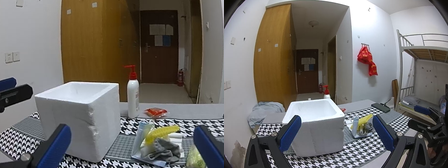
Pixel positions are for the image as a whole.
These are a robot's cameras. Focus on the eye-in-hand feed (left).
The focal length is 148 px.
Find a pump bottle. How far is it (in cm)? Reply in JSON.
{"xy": [133, 97], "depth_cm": 53.5}
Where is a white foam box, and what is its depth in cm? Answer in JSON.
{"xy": [81, 116], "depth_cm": 28.7}
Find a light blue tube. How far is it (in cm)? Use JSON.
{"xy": [141, 133], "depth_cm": 33.3}
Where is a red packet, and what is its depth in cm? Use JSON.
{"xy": [155, 112], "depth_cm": 55.0}
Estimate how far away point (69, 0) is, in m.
1.516
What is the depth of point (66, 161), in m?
0.309
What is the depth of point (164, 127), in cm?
32.2
